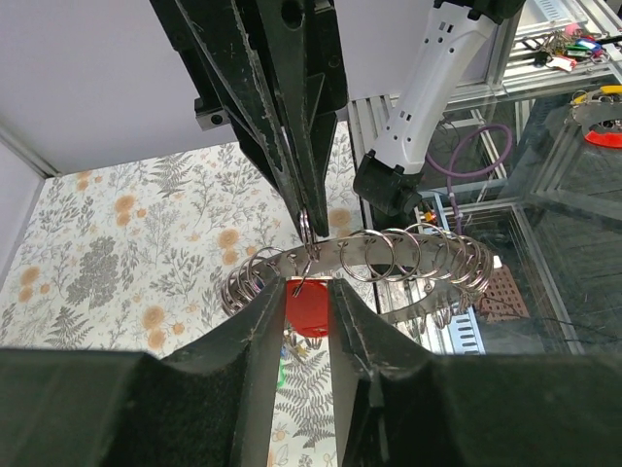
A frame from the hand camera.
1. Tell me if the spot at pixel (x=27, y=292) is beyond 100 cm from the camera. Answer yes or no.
No
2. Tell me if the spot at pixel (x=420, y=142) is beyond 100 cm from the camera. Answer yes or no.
No
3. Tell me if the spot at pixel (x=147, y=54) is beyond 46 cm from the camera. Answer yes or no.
Yes
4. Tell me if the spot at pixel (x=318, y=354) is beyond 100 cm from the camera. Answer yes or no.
No
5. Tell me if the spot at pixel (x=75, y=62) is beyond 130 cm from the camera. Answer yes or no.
No
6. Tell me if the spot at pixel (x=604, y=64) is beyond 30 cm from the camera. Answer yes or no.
Yes
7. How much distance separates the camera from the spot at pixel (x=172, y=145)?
~87.3 cm
